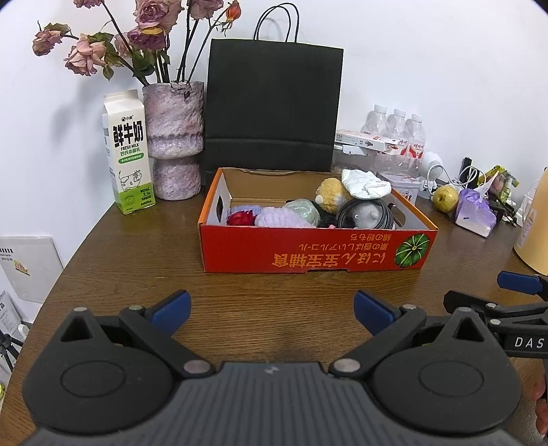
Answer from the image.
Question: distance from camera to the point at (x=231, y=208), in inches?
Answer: approx. 19 in

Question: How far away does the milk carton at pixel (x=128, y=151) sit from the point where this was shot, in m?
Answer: approx. 0.39 m

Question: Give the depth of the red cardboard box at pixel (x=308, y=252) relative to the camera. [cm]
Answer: approx. 31 cm

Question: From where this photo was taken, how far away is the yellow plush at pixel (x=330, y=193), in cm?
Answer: approx. 39 cm

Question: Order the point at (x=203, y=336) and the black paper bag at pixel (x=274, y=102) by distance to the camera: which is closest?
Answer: the point at (x=203, y=336)

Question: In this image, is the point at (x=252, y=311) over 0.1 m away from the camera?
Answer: yes

